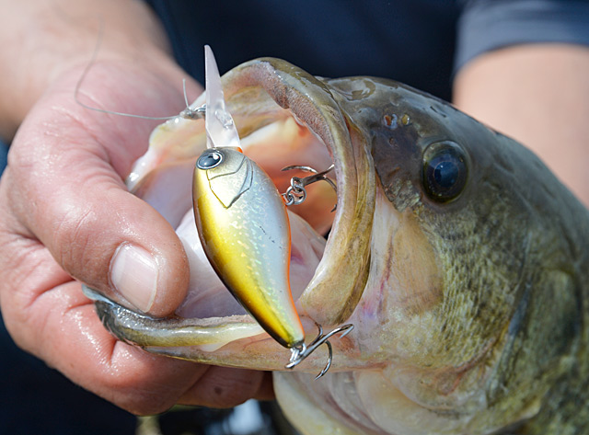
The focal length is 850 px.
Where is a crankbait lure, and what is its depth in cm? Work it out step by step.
Pixel: (248, 225)
Edge pixels: (206, 46), (294, 366)
Apparent size = sqrt((294 - 206)**2 + (366 - 46)**2) = 332 px
True size ~ 8.7 cm
Depth = focal length * true size / apparent size = 850 * 8.7 / 332 = 22.3 cm
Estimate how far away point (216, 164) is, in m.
0.229
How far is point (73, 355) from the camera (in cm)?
31.5
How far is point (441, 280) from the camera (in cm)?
26.2
